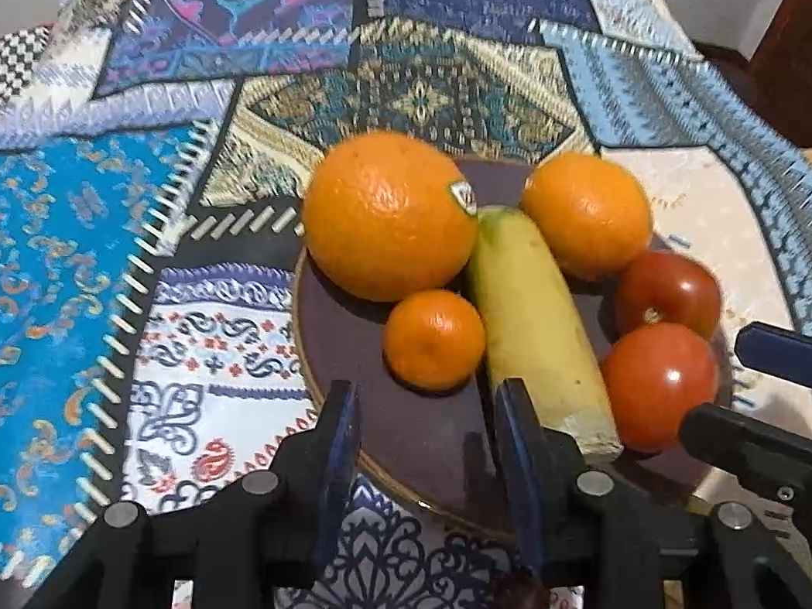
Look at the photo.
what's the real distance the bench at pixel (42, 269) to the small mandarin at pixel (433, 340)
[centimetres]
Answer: Roughly 19.4 centimetres in a straight line.
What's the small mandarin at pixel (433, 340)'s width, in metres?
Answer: 0.035 metres
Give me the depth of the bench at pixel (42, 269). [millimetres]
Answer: Somewhere near 176 millimetres.
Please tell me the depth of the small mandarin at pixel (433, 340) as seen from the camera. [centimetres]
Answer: Roughly 15.4 centimetres.
